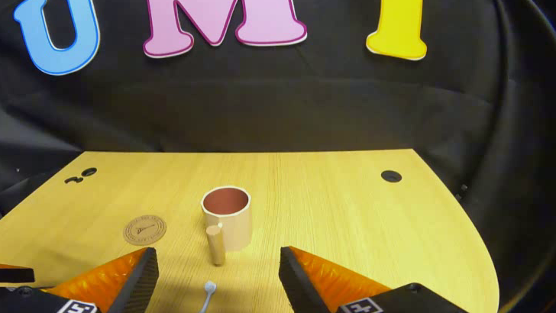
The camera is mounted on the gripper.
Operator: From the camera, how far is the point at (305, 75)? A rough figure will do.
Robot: roughly 21 inches
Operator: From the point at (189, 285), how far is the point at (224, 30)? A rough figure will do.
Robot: roughly 21 inches
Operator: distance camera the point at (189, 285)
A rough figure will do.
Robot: roughly 12 inches
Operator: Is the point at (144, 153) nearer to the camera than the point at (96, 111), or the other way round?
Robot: the point at (96, 111)
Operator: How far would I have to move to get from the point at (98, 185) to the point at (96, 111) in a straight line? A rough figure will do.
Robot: roughly 10 inches
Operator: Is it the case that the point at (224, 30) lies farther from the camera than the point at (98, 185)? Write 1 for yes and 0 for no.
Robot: 0
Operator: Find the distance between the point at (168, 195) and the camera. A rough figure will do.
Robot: roughly 20 inches
